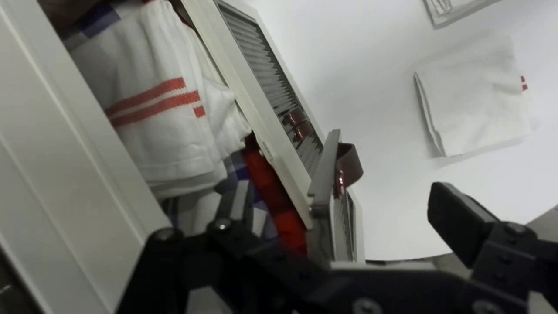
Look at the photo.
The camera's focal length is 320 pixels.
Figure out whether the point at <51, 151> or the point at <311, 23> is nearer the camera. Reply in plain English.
That's the point at <51, 151>.
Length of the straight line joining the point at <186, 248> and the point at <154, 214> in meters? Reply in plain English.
Looks like 0.038 m.
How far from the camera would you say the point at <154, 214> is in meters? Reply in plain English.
Estimated at 0.136 m.
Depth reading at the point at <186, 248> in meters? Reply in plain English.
The point at <186, 248> sits about 0.106 m away.
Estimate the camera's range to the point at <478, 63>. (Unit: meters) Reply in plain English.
Looks like 0.547 m.
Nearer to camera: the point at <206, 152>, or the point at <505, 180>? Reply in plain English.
Closer: the point at <206, 152>
